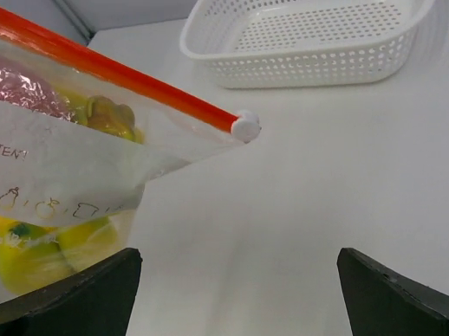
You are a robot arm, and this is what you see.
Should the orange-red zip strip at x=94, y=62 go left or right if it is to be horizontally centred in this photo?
Right.
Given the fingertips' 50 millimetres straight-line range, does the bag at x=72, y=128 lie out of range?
Yes.
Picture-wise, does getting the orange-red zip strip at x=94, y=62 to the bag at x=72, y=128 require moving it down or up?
Down.
